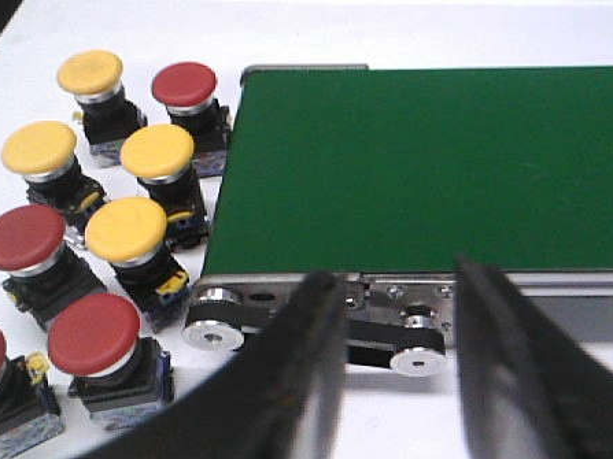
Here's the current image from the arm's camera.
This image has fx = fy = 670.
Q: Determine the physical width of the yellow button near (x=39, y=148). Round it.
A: About 0.04 m.
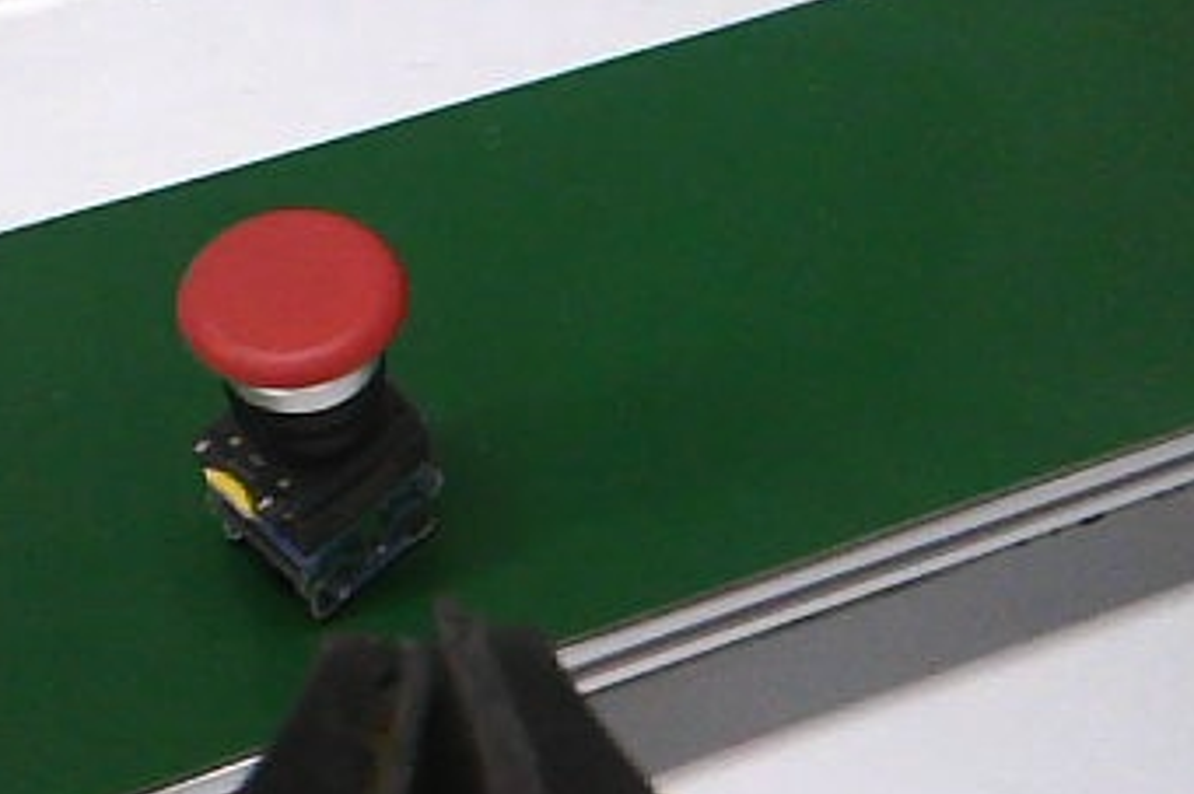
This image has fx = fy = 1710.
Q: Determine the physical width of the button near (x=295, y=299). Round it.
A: About 0.04 m.
